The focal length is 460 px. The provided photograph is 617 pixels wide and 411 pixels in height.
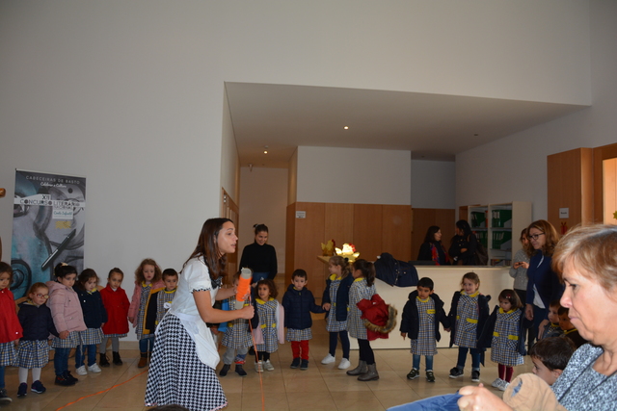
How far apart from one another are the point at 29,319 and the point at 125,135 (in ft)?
8.31

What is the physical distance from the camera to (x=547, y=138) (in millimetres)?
7934

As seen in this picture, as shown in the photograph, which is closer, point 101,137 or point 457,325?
point 457,325

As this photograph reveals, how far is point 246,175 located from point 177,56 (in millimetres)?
9466

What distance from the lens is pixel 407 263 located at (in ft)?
19.5

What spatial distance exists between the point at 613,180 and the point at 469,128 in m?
2.65

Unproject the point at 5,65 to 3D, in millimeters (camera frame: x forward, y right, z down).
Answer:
(5492, -3635, -1676)

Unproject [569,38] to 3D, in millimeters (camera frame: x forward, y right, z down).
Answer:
(6742, 3838, -2455)

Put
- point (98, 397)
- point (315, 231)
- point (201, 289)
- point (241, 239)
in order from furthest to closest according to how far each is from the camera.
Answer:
point (241, 239) > point (315, 231) > point (98, 397) > point (201, 289)

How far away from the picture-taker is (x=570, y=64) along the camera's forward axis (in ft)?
22.0

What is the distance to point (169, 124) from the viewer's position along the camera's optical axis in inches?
228

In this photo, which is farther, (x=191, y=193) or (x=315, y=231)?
(x=315, y=231)

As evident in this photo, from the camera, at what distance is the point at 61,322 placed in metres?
4.23

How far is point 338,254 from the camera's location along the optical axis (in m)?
7.36

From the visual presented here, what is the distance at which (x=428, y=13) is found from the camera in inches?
250

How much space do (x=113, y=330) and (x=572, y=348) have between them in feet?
14.7

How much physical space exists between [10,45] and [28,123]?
3.16 ft

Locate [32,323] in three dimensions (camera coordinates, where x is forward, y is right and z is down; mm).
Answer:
(4027, -2428, 1043)

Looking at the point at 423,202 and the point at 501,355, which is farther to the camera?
the point at 423,202

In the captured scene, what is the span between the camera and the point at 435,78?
6.32 meters

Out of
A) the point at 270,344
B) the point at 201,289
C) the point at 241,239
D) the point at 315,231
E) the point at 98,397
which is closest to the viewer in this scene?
the point at 201,289

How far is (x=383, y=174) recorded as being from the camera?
36.2ft

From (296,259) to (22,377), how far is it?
705cm
